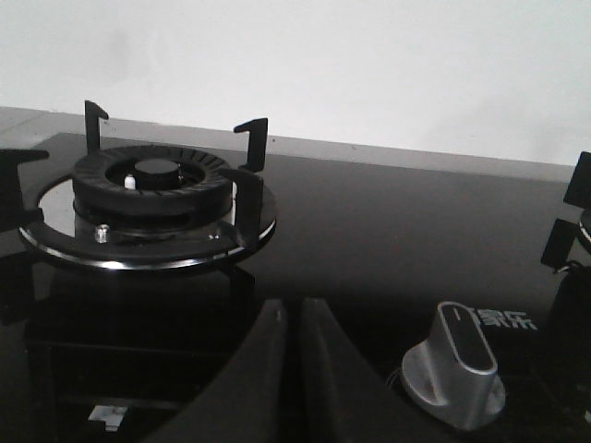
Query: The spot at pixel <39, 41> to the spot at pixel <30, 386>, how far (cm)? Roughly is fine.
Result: 49 cm
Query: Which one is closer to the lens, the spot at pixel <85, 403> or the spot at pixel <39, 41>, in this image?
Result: the spot at pixel <85, 403>
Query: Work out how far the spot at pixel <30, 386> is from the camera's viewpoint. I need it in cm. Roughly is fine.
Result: 18 cm
